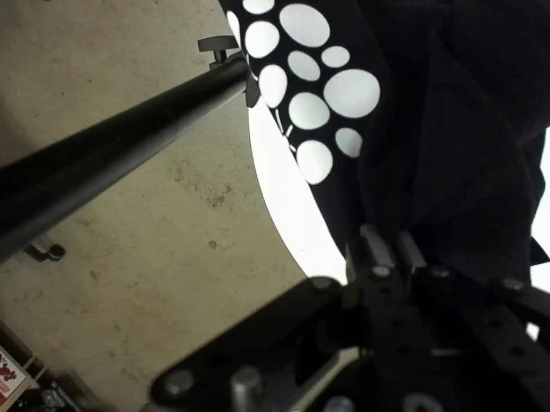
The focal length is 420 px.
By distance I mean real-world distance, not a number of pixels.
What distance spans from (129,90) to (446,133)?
4.724ft

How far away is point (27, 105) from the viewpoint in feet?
5.116

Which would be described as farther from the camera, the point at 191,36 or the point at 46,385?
the point at 46,385

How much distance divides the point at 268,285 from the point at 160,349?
2.336 ft

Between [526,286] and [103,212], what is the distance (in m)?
1.773

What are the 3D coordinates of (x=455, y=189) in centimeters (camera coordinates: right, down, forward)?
(7.1, -0.7, 16.1)

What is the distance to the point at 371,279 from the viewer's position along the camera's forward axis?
0.125 m

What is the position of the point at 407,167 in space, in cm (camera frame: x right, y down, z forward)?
(5.5, -1.6, 17.2)

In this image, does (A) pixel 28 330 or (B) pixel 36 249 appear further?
(A) pixel 28 330

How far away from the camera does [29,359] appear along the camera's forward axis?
223.1cm

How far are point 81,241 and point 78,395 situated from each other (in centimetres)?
106.4

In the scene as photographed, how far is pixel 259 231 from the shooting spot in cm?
160.9

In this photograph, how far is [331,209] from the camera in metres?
0.184

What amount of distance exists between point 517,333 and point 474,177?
0.279 ft

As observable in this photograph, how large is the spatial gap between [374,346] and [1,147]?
1.916 meters

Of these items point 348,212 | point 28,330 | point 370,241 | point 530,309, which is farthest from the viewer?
point 28,330

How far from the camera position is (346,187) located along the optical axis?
0.182m

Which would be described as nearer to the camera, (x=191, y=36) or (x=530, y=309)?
(x=530, y=309)

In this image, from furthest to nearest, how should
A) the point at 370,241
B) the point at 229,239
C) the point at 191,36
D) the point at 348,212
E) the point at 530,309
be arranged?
the point at 229,239 > the point at 191,36 > the point at 348,212 > the point at 370,241 > the point at 530,309

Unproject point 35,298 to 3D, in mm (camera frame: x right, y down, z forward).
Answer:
(-1114, 436, 2056)

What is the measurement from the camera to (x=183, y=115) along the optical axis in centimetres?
26.8

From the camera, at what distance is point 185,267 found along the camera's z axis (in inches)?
69.86

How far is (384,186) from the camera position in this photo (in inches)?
6.80
